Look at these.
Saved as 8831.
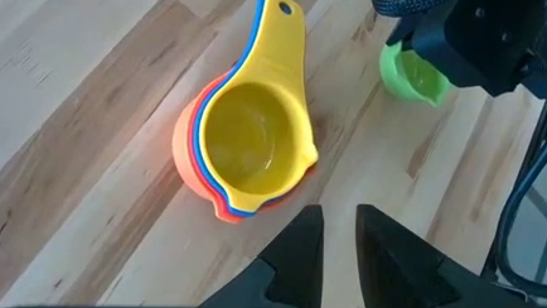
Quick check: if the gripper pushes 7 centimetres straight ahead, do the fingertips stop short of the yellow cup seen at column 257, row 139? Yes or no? yes
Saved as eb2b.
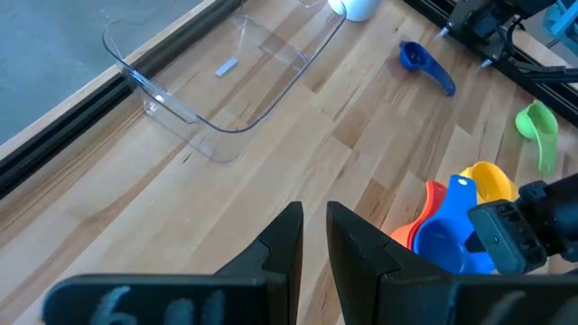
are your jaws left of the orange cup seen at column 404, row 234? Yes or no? yes
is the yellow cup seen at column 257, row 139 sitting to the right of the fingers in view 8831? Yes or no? no
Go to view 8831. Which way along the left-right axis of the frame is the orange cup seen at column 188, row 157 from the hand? left
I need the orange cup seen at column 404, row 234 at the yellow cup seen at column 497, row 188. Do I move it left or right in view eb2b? right
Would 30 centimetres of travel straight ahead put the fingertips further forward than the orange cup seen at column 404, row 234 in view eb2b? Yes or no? yes
